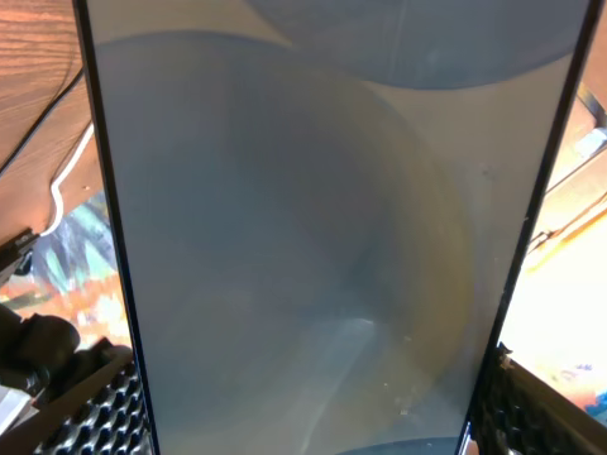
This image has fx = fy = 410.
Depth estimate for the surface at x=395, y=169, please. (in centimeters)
7.5 cm.

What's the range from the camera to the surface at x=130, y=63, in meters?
About 0.067 m.

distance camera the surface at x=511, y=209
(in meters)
0.078 m, roughly.

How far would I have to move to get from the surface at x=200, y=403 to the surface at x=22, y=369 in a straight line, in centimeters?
Around 48.1 cm, point to point.

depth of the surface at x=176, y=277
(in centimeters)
I'd say 8.2 cm.

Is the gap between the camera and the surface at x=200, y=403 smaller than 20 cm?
Yes

